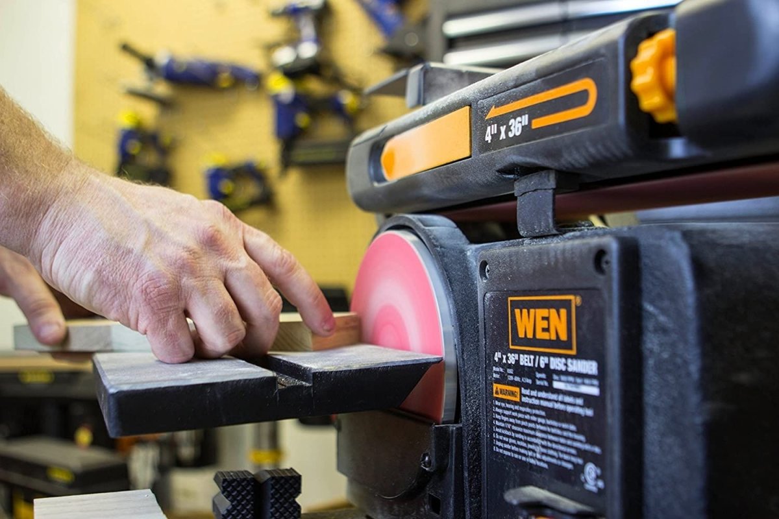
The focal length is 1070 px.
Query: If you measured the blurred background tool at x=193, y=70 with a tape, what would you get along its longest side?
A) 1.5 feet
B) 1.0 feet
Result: B) 1.0 feet
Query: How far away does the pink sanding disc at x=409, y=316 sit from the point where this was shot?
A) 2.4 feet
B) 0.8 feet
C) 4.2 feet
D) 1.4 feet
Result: A) 2.4 feet
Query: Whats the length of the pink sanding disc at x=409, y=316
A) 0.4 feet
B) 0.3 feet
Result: A) 0.4 feet
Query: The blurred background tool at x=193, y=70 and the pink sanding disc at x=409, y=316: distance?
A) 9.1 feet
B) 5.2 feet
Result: B) 5.2 feet
